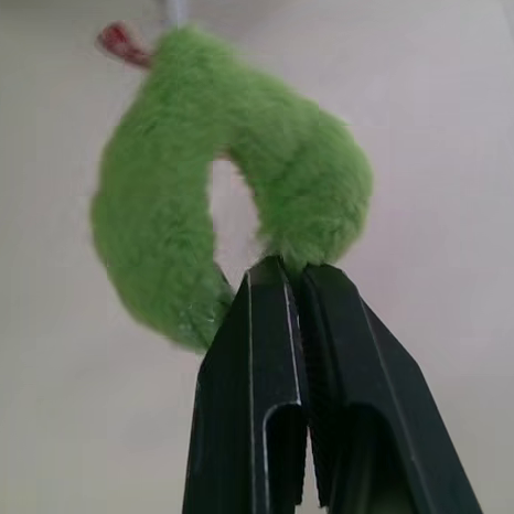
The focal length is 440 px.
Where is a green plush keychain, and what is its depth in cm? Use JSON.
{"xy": [202, 106], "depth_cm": 9.7}
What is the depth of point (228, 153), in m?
0.100
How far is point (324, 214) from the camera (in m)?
0.093
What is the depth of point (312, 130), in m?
0.095
